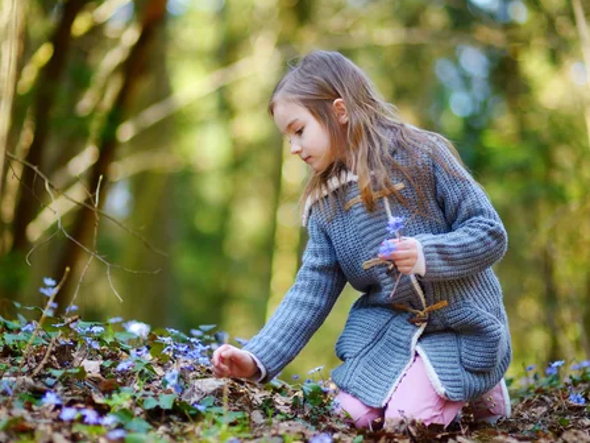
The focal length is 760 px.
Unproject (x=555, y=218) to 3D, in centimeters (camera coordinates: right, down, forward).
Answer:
(179, -2, 527)

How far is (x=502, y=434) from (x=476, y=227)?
2.48ft

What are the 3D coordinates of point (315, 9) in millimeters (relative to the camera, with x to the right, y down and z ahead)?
(270, -2802, 10046)

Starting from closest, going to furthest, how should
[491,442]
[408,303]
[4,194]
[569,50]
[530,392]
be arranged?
[491,442] < [408,303] < [530,392] < [4,194] < [569,50]

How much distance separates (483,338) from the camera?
2904 mm

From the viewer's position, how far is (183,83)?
14.9 metres

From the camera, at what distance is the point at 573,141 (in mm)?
7008

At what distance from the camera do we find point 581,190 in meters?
6.38

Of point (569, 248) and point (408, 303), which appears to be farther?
point (569, 248)

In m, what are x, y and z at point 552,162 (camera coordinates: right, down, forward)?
(2.34, -0.53, 6.95)

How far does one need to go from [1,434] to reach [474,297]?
5.77 feet

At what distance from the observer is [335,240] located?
10.2ft

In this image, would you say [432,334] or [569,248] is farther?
[569,248]

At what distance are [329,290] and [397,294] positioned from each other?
1.00ft

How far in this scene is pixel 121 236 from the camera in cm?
1245

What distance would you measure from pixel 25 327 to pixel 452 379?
5.64 ft

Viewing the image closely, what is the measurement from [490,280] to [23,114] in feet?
13.5

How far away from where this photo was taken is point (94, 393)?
255cm

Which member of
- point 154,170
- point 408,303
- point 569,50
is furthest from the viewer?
point 154,170

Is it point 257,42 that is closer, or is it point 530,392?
point 530,392

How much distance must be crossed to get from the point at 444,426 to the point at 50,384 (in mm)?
1434

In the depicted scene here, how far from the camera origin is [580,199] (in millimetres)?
5488

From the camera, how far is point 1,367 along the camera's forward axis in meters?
2.62
